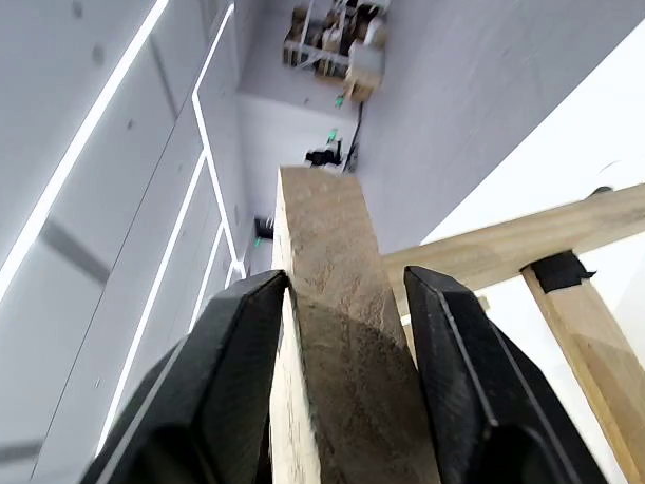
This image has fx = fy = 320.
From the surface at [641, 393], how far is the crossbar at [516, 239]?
4.5 inches
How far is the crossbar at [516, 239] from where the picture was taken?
7.5 inches
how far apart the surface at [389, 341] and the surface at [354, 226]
1.8 inches
